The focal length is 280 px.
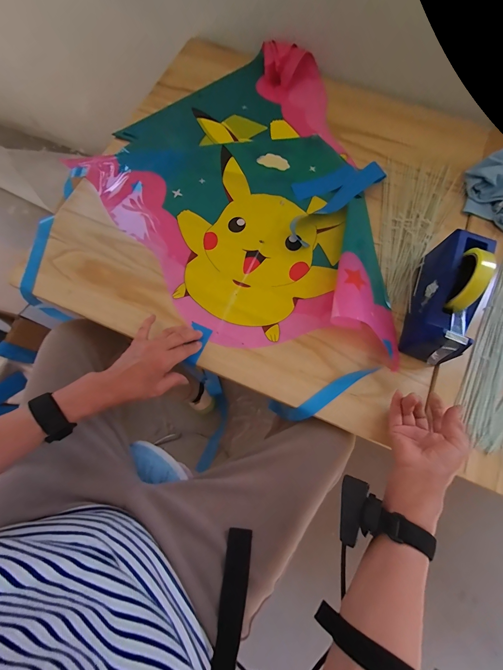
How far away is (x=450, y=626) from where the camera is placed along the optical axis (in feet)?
2.536

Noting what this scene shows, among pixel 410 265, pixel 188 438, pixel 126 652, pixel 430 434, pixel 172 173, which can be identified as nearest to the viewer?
pixel 126 652

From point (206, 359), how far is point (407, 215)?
1.611 ft

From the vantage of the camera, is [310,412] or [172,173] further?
[172,173]

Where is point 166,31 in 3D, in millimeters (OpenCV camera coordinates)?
(-344, -1229, 1116)

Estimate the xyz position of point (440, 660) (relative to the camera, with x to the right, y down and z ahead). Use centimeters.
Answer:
(50.6, 87.3, 74.0)

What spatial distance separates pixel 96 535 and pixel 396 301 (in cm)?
56.2

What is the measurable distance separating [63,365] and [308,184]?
599 mm

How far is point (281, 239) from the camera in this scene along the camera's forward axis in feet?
1.777

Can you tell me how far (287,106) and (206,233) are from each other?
1.256 feet

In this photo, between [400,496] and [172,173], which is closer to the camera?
[400,496]

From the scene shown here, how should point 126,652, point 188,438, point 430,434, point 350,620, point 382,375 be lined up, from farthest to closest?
point 188,438 → point 382,375 → point 430,434 → point 350,620 → point 126,652

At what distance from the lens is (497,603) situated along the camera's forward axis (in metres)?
0.828

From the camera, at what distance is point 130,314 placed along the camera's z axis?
0.507 metres

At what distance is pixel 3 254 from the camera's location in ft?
2.929

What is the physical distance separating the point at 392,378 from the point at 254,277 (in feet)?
0.985

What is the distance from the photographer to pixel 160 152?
0.594 m

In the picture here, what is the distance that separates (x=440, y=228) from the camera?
21.60 inches

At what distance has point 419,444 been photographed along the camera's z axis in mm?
398

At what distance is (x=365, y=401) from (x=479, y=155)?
59.2cm

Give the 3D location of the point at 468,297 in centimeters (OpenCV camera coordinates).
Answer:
(31.3, -5.4, 39.8)

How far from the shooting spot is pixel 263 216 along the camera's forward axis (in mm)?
555
